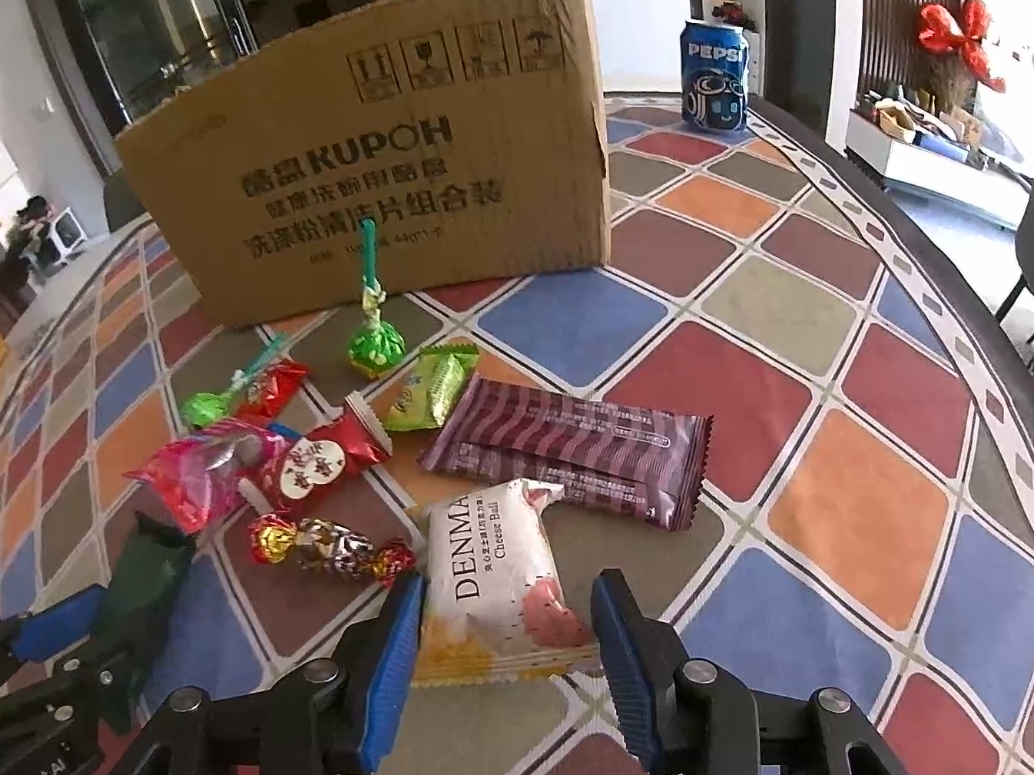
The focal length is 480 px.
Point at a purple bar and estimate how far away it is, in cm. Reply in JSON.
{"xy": [571, 455], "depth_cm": 15.8}
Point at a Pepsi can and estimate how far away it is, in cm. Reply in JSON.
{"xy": [715, 75], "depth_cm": 28.0}
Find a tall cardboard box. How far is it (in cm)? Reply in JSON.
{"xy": [387, 171], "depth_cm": 17.4}
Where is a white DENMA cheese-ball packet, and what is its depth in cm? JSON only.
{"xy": [495, 563], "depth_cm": 11.9}
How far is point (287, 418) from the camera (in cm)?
20.4
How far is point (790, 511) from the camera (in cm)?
14.2
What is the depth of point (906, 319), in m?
0.180
